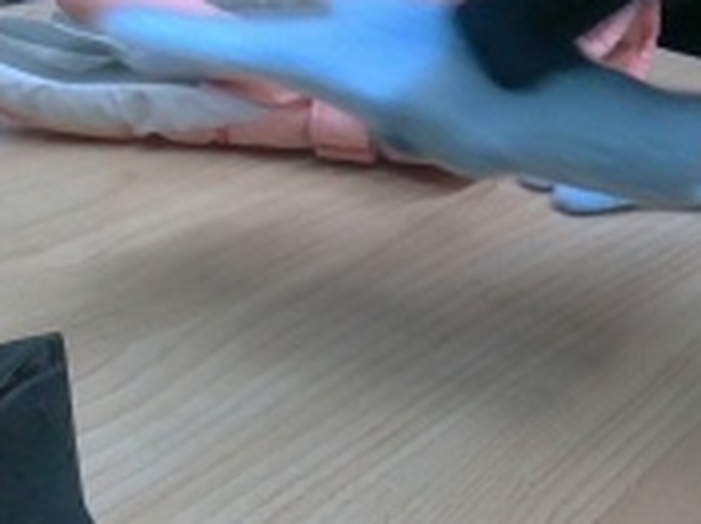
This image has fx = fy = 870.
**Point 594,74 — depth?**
In camera coordinates, point 594,74 has a depth of 183 mm.

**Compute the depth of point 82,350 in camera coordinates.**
From the lens, point 82,350 is about 227 mm away.

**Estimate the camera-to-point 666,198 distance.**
The distance from the camera to point 666,198 is 182 mm.

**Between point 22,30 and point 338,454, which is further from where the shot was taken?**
Seen from the camera, of point 338,454 and point 22,30 the further one is point 22,30.

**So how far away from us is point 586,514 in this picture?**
Point 586,514 is at a depth of 176 mm.

